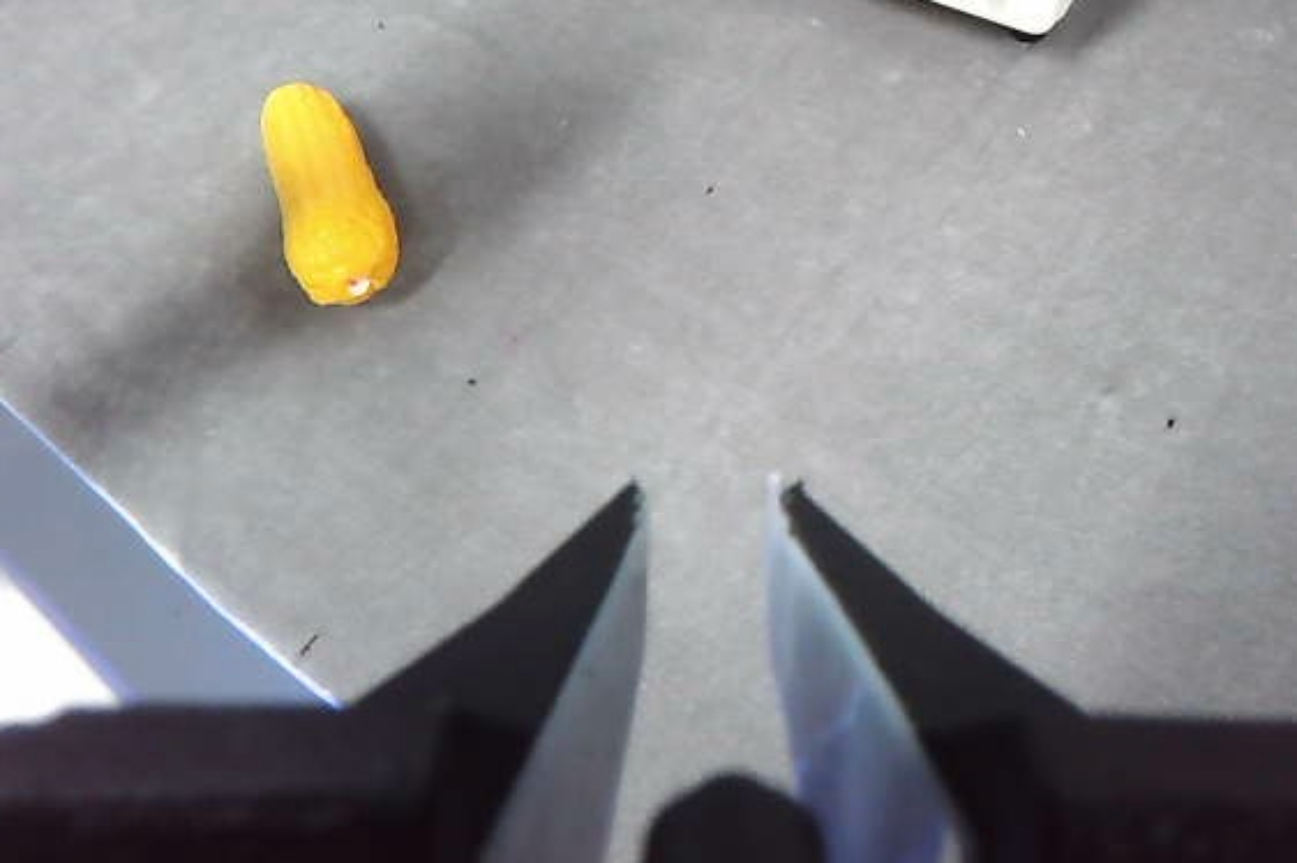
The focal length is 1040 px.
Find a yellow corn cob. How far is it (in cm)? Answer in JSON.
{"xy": [331, 192], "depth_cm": 44.6}
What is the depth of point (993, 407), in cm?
40.1
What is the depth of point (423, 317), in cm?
45.1
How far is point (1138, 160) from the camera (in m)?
0.453
